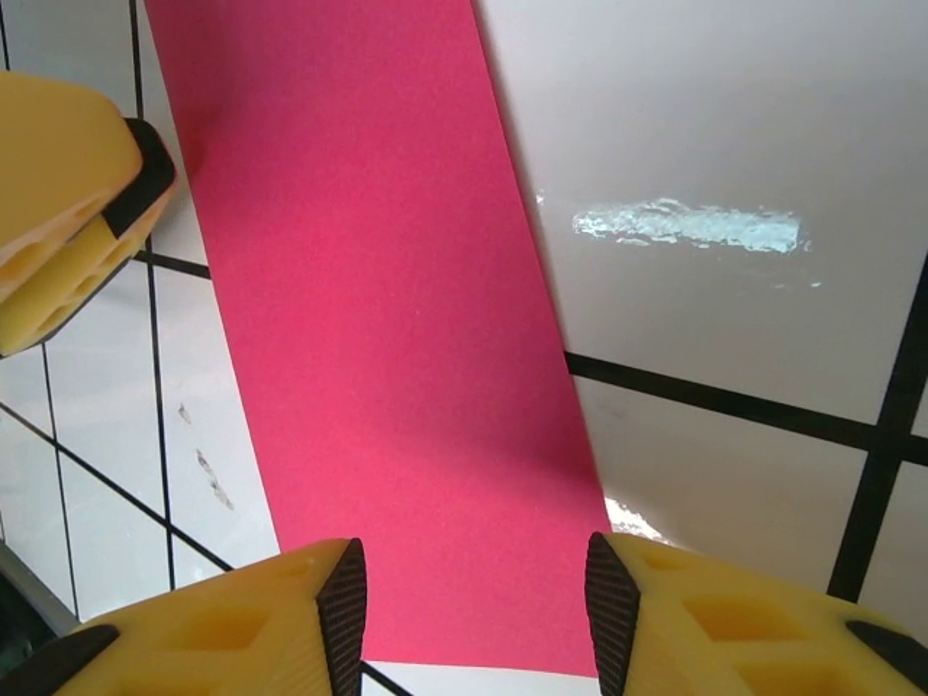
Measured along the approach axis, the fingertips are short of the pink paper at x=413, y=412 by 42 millimetres.
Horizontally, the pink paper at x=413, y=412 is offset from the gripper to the left.
